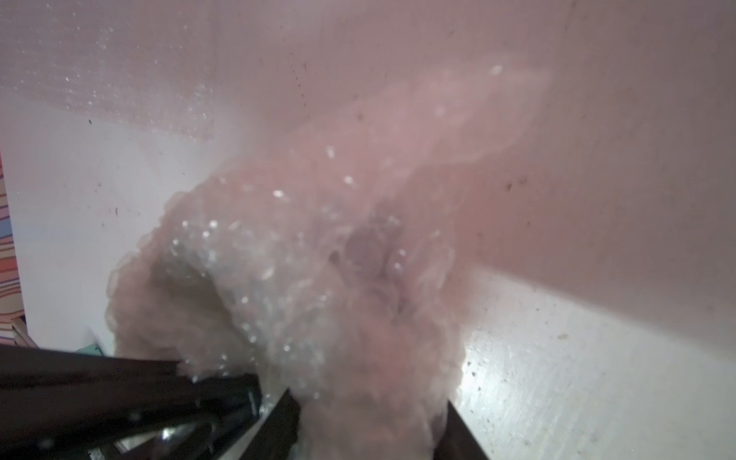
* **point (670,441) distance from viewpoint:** 108 mm.
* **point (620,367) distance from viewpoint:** 112 mm.
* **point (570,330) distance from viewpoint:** 118 mm.
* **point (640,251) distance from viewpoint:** 105 mm.
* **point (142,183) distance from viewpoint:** 245 mm.
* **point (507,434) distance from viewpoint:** 136 mm.
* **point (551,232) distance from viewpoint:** 117 mm.
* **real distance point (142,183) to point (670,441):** 359 mm.
